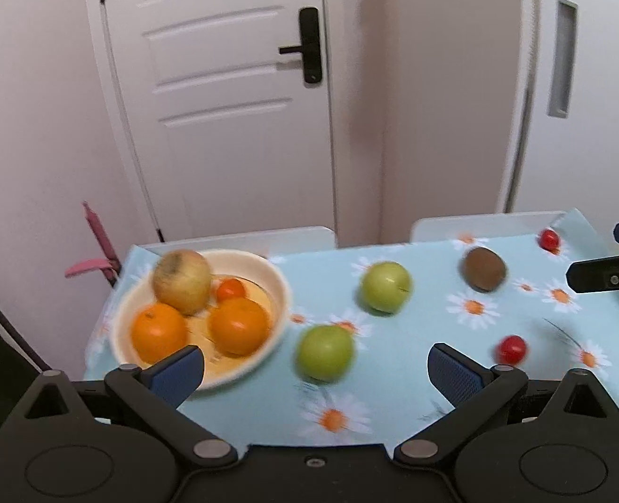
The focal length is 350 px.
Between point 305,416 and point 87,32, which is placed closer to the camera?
point 305,416

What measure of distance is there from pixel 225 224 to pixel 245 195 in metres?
0.162

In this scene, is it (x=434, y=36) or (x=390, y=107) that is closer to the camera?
(x=434, y=36)

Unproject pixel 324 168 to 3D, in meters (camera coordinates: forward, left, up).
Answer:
(1.310, -0.054, 0.316)

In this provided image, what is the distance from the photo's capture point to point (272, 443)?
260 mm

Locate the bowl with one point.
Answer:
(274, 319)

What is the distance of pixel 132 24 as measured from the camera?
917 millimetres

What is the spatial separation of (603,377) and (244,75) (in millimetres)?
1227

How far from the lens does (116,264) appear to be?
22.57 inches

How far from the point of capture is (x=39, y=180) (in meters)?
0.730

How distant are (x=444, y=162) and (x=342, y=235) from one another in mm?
796

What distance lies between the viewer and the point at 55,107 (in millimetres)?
770

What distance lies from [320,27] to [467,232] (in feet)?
3.004

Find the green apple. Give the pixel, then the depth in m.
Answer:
(325, 353), 0.285 m

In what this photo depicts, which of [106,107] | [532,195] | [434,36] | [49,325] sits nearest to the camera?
[532,195]

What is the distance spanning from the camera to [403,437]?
25.4cm

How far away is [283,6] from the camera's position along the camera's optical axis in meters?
0.944

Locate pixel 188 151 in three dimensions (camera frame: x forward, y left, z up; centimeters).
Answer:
(122.9, 45.3, 37.8)

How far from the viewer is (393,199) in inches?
47.87
